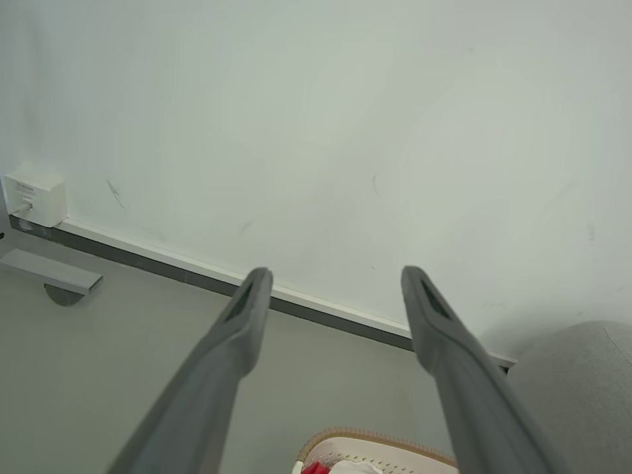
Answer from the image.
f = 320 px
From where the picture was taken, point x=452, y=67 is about 0.490 m away.
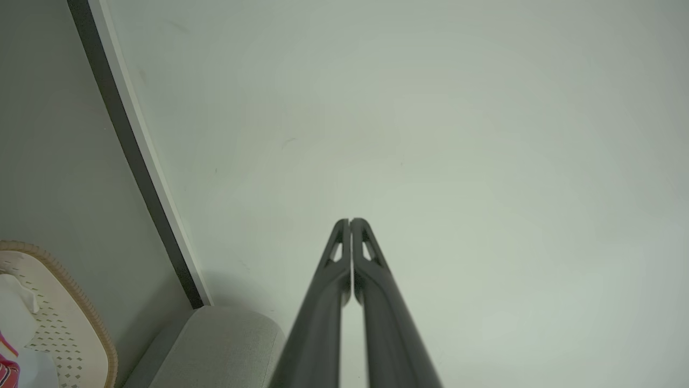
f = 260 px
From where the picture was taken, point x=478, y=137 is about 0.552 m away.
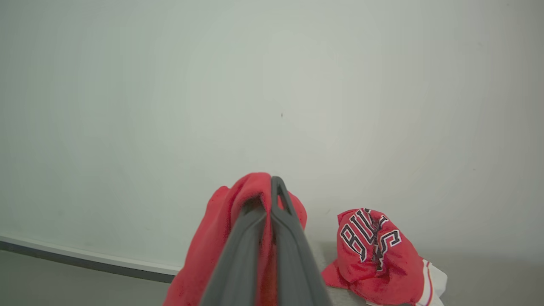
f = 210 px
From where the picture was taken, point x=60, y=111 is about 0.513 m away.
